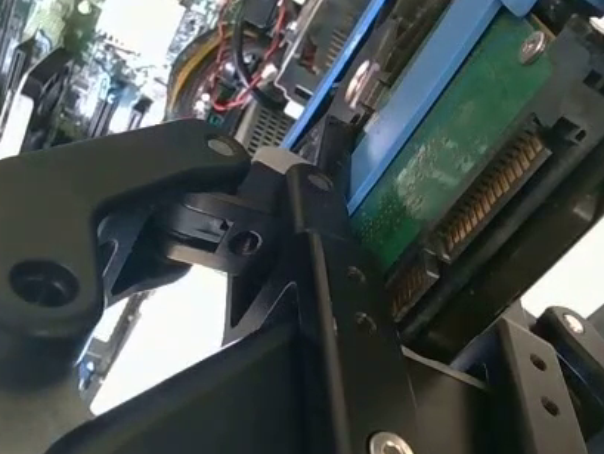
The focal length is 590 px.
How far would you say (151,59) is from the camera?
0.40 m

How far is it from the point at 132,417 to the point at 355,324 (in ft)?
0.10

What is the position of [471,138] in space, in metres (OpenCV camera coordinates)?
(0.031, -0.016, 0.104)

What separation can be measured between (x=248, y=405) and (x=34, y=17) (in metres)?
0.39

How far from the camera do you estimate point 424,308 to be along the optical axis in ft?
0.35

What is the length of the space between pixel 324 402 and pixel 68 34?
0.39 m

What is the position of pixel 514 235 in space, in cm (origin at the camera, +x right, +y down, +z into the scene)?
(3.6, 0.2, 9.7)

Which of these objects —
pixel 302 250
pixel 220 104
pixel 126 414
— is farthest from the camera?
pixel 220 104

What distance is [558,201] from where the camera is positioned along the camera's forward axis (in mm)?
91

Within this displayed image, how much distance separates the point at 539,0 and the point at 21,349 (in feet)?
0.31

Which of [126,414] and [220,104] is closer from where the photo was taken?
[126,414]

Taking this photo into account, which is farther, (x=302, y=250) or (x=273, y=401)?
(x=302, y=250)

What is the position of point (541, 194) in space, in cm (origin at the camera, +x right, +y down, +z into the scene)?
(3.9, -0.5, 9.1)

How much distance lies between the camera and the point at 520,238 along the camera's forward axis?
9.6 cm

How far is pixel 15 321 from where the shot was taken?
0.07 m

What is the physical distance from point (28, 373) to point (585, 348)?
95 mm

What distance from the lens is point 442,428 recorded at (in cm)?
8.7

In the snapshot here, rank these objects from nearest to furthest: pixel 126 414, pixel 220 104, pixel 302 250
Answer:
pixel 126 414
pixel 302 250
pixel 220 104

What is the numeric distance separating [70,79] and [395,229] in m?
0.36

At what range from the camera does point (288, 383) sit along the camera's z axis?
7.8 centimetres

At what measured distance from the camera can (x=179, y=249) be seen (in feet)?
0.37

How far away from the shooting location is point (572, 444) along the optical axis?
0.279 ft
